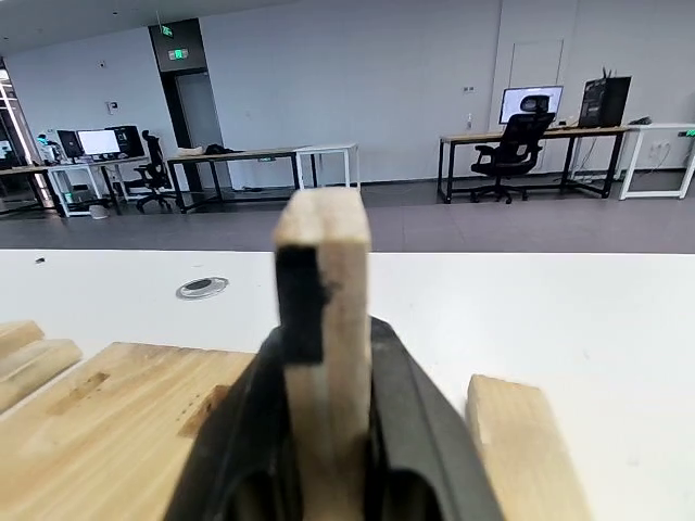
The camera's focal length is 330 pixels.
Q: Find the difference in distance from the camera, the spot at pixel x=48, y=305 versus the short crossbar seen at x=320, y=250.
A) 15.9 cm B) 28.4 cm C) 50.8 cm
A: B) 28.4 cm
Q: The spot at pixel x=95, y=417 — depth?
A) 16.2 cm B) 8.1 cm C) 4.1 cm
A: A) 16.2 cm
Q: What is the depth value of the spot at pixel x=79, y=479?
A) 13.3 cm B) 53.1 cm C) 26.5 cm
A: A) 13.3 cm
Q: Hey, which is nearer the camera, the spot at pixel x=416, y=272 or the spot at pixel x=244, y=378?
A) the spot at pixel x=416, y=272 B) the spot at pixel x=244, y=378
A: B) the spot at pixel x=244, y=378
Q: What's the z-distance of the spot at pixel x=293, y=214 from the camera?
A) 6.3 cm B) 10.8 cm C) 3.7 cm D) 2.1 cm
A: A) 6.3 cm
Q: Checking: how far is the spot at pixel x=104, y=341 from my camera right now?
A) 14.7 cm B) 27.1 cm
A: B) 27.1 cm
